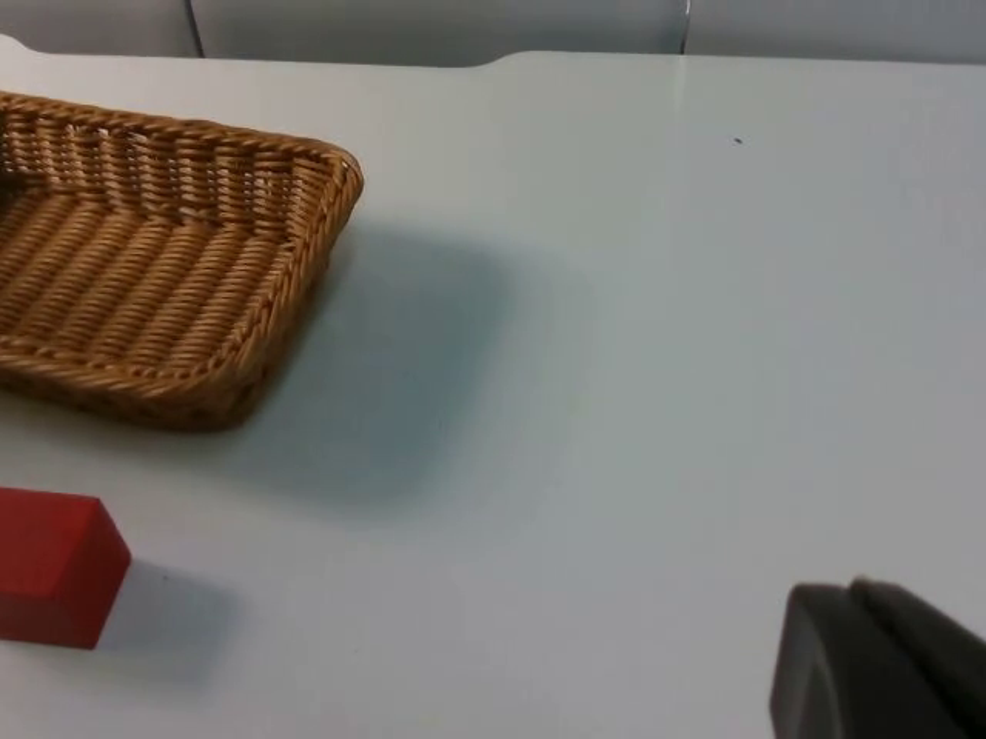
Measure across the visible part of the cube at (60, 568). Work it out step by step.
Real size ≈ 6.5 cm
Edge pixels: (53, 644), (68, 495)
Apparent size = √((68 - 53)² + (644 - 495)²) = 150 px
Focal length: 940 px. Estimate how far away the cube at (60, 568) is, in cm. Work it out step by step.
Distance from the camera = focal length · real size / apparent size = 940 · 6.5 / 150 = 40.7 cm
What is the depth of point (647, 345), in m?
0.541
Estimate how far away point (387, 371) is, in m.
0.529
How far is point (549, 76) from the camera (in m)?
0.734
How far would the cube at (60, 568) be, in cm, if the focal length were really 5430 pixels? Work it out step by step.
Distance from the camera = focal length · real size / apparent size = 5430 · 6.5 / 150 = 235.3 cm
